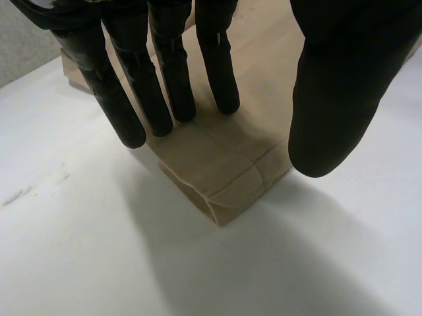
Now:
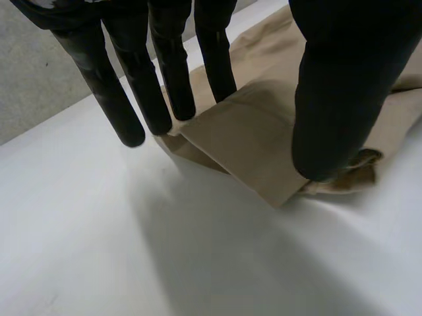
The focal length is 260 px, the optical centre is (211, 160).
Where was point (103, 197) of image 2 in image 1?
[92, 113]
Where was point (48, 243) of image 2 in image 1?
[52, 142]
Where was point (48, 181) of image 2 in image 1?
[44, 111]
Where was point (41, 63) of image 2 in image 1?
[22, 15]
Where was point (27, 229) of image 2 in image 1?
[33, 138]
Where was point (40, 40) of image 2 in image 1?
out of view
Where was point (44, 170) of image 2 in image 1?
[38, 105]
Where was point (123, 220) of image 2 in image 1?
[108, 122]
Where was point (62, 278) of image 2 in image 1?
[67, 156]
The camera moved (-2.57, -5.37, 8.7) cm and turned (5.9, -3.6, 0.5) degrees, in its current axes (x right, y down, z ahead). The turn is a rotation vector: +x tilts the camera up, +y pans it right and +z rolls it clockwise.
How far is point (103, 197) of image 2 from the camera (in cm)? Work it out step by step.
Match in image 1: (92, 113)
Lens distortion: small
Without the rotation = (92, 113) rotated by (-5.9, 3.6, -0.5) degrees = (112, 142)
Disparity in y = 142 − 197 = -55 px
Pixels from centre = 142 − 160 = -18 px
Depth = (focal length × move down − pixels from centre × move ahead) ÷ disparity = (260 × (-5.37) − (-18) × 8.7) ÷ (-55) = (-1396.2 − (-156.6)) ÷ (-55) = -1239.6 ÷ (-55) = 22.5 cm
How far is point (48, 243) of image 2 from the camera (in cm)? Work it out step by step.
Match in image 1: (52, 142)
Lens distortion: small
Without the rotation = (52, 142) rotated by (-5.9, 3.6, -0.5) degrees = (74, 170)
Disparity in y = 170 − 243 = -73 px
Pixels from centre = 170 − 160 = 10 px
Depth = (focal length × move down − pixels from centre × move ahead) ÷ disparity = (260 × (-5.37) − 10 × 8.7) ÷ (-73) = (-1396.2 − 87) ÷ (-73) = -1483.2 ÷ (-73) = 20.3 cm
